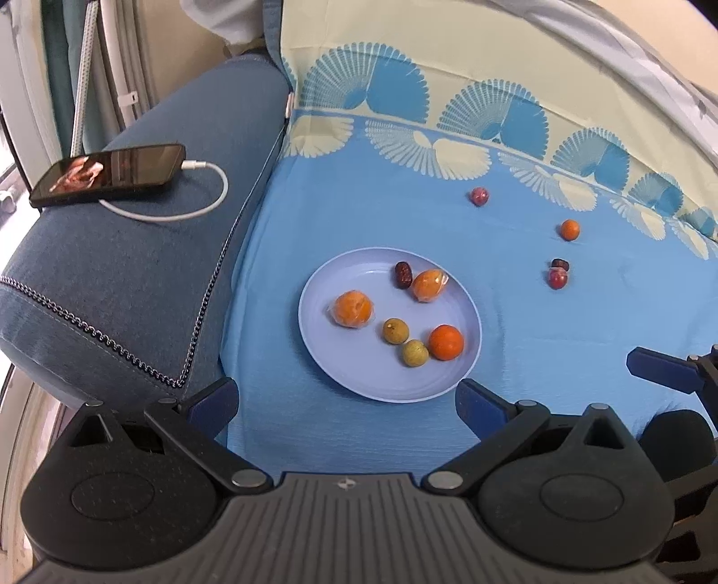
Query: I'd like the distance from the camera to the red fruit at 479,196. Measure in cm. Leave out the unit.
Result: 50.8
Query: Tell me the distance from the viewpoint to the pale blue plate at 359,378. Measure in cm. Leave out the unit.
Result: 31.6
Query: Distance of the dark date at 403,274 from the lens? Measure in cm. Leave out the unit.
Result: 38.5
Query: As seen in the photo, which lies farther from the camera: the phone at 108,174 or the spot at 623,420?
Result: spot at 623,420
